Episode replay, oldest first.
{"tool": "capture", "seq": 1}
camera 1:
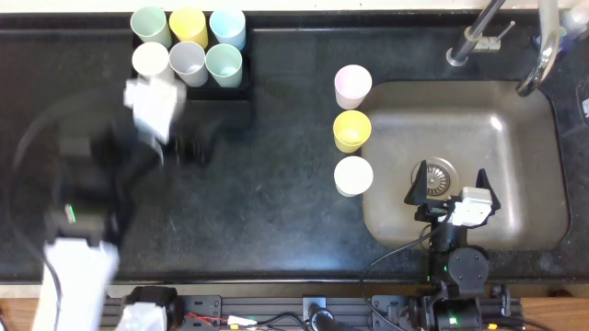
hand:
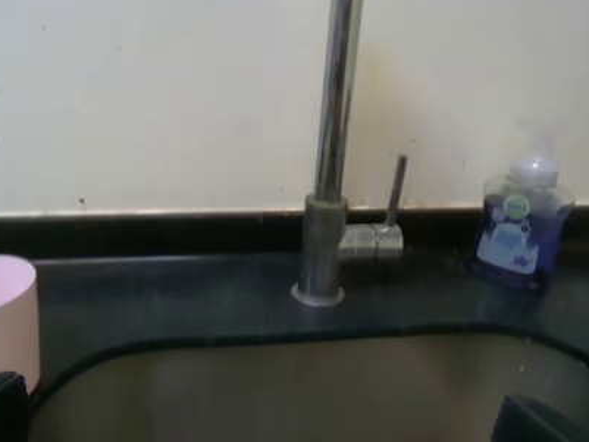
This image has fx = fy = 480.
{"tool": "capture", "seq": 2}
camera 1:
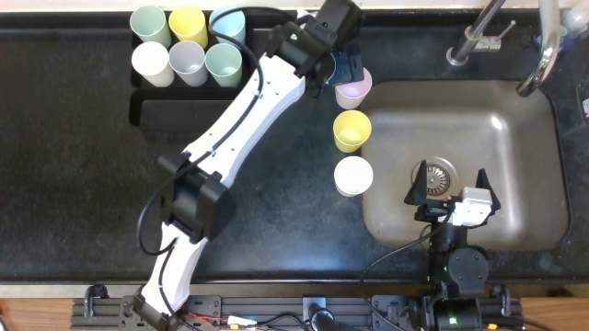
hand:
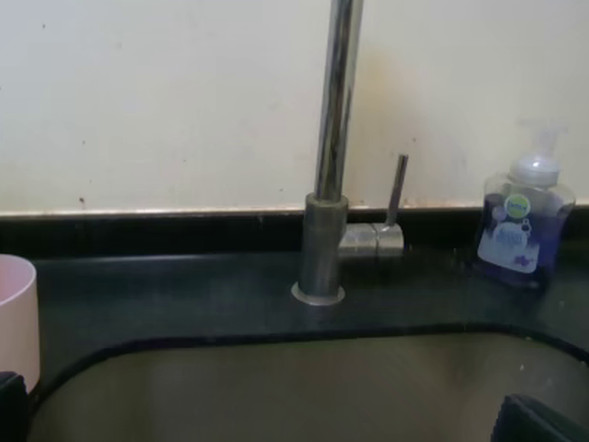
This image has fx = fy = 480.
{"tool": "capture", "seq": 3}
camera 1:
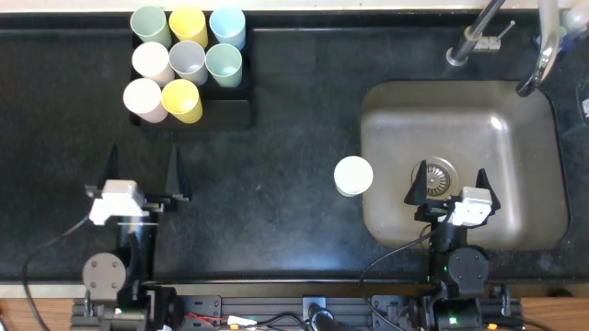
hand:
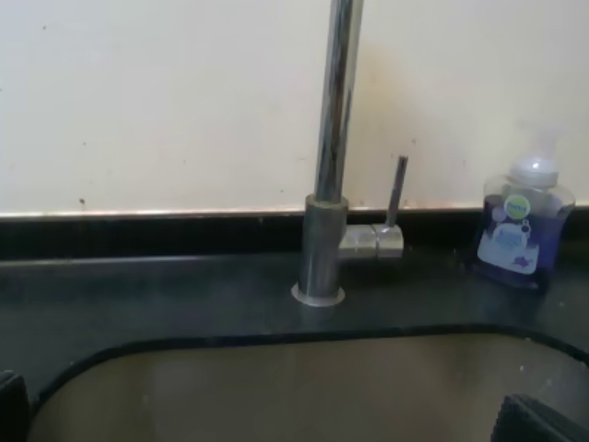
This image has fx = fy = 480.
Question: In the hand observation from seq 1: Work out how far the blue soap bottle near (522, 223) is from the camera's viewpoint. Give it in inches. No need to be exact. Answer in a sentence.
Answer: The blue soap bottle near (522, 223) sits 19 inches from the camera.

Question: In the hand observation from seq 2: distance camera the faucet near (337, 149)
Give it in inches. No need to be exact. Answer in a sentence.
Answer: Looking through the camera, the faucet near (337, 149) is about 16 inches away.

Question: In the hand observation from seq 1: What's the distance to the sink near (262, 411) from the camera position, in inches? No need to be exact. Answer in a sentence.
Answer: The picture puts the sink near (262, 411) at a depth of 15 inches.

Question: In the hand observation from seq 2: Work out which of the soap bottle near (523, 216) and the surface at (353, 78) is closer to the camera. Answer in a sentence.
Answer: Of the soap bottle near (523, 216) and the surface at (353, 78), the one in front from the camera's view is the surface at (353, 78).

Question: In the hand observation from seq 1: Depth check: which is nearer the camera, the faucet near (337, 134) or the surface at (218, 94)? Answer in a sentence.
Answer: Between the faucet near (337, 134) and the surface at (218, 94), the one more in the foreground is the faucet near (337, 134).

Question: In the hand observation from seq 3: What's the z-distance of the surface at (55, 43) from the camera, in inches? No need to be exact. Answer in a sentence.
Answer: The camera depth at the surface at (55, 43) is 16 inches.

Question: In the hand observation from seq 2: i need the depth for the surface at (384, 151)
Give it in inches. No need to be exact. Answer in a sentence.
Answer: Along the camera's viewing axis, the surface at (384, 151) is 20 inches out.

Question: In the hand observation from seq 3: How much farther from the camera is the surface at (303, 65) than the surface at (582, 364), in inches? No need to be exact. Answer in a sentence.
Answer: The offset in depth of the surface at (303, 65) relative to the surface at (582, 364) is 3 inches.

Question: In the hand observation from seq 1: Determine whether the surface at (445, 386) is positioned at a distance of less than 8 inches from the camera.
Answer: no

